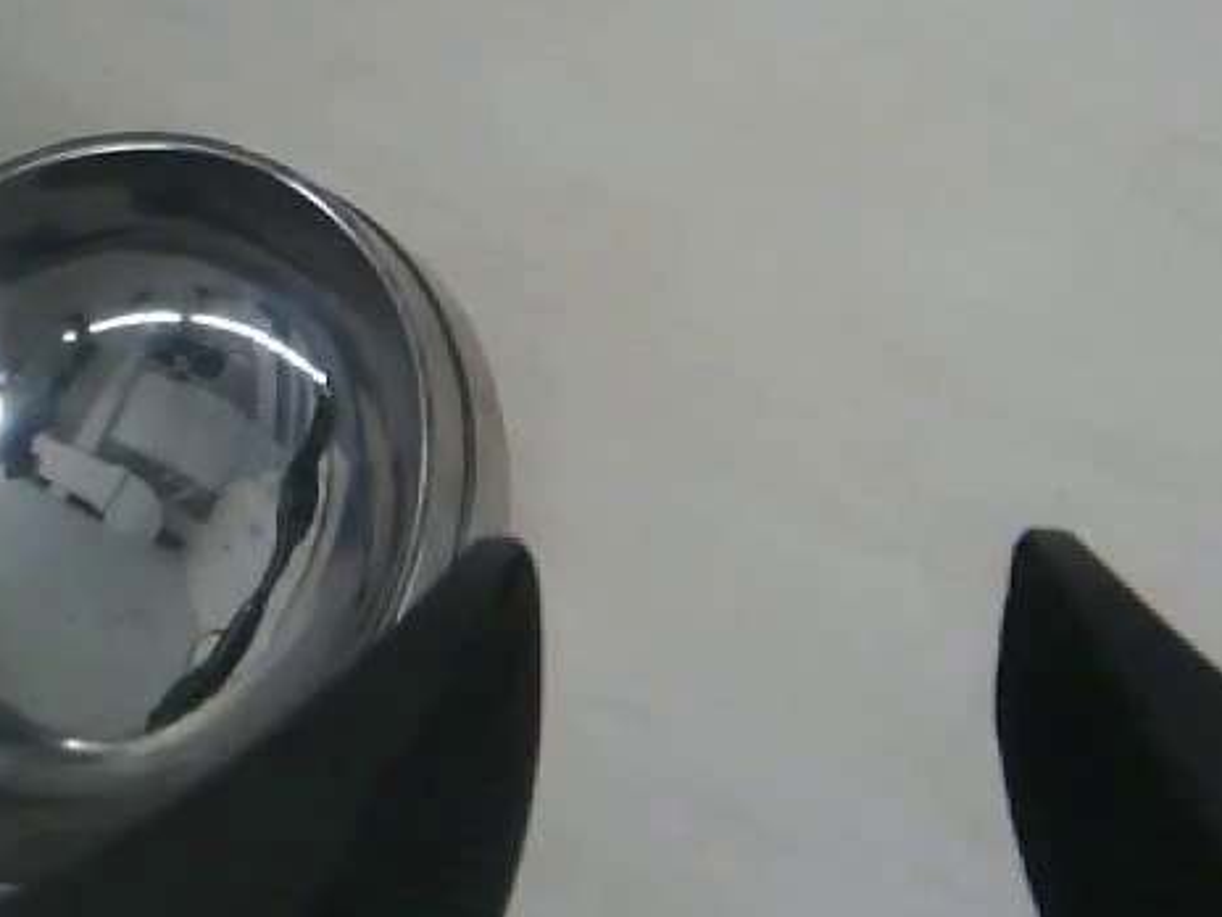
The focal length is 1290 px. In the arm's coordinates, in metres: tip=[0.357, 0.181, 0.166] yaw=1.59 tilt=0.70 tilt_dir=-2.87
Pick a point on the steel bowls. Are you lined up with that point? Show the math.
Steel bowls: pixel (177, 494)
Where the gripper would land if lowered straight down: (913, 670)
Gap right in the image ~ -0.146 m
Gap up in the image ~ 0.032 m
Image right, in the arm's axes = (cos(yaw), sin(yaw)) = (cos(1.59), sin(1.59)) = (-0.019, 1.000)
Image up, in the arm's axes = (-sin(yaw), cos(yaw)) = (-1.000, -0.019)
Move = gap right * image right + gap up * image up = -0.146 * (-0.019, 1.000) + 0.032 * (-1.000, -0.019) = (-0.029, -0.147) m
Goal = tip + move = (0.357, 0.181) + (-0.029, -0.147) = (0.328, 0.034) m
Distance to move = sqrt((-0.029)**2 + (-0.147)**2) = 0.150 m
Lined up (within 0.02 m)? 0.150 >= 0.02, so no
